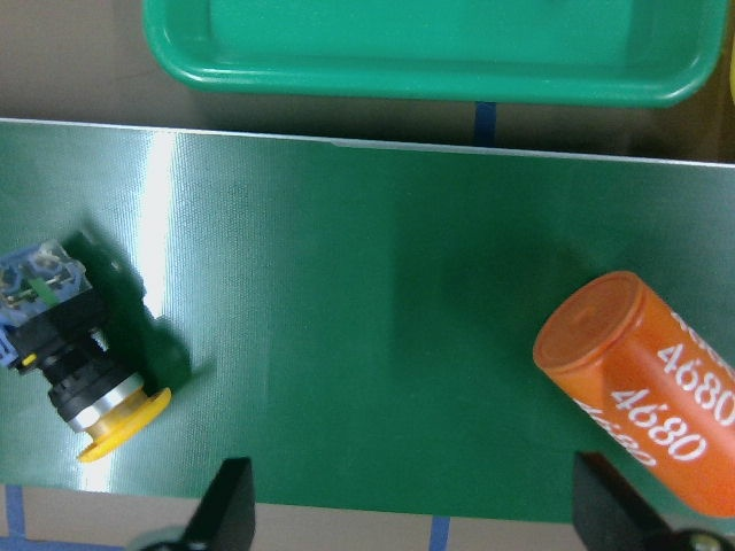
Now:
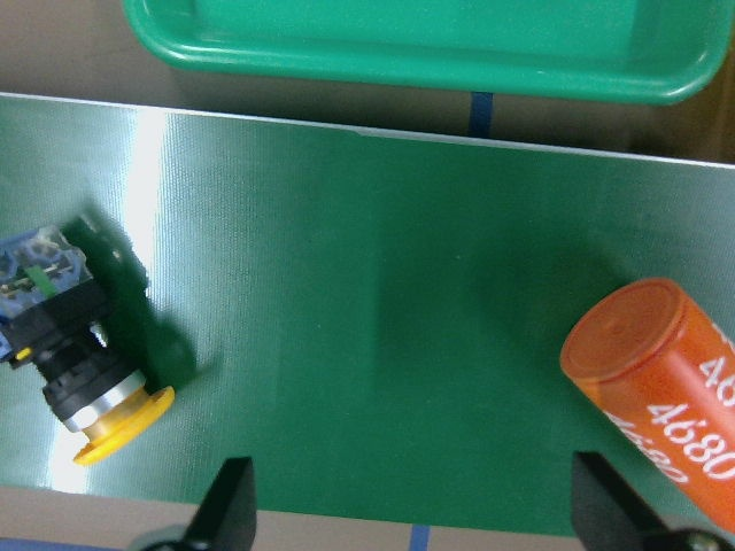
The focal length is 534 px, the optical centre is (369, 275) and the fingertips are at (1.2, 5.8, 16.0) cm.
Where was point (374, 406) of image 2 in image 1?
[361, 402]
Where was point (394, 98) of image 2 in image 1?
[401, 110]
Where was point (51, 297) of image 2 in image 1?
[53, 307]
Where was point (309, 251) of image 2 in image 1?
[300, 259]
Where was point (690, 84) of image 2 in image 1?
[686, 86]
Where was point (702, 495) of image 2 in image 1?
[670, 477]
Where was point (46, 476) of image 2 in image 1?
[56, 476]
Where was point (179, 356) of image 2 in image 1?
[176, 359]
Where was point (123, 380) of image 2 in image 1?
[122, 382]
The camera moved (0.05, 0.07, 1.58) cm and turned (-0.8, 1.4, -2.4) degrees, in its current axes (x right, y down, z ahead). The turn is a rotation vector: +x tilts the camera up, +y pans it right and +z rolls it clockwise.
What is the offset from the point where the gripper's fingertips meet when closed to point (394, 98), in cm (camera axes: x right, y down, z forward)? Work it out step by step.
Match in image 1: (401, 110)
Lens distortion: small, but the shift is too small to rely on once the turn is undone
Depth by eye ≈ 24.6 cm
Right of the camera = (x - centre x) × depth / focal length = (394 - 369) × 24.6 / 534 = 1.2 cm
Down from the camera = (y - centre y) × depth / focal length = (98 - 275) × 24.6 / 534 = -8.2 cm
Offset = (right, down, depth) - fingertips = (1.2, -8.2, 24.6) - (1.2, 5.8, 16.0) = (0.0, -14.0, 8.6) cm
Is that point where the fingertips would close? no
